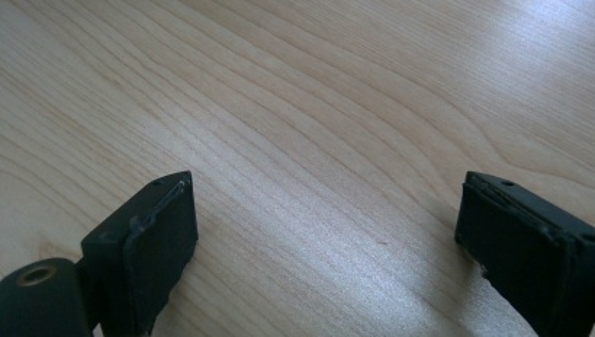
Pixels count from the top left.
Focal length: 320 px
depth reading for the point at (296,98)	129 mm
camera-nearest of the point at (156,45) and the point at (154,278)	The point at (154,278)
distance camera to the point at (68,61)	140 mm
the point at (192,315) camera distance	91 mm
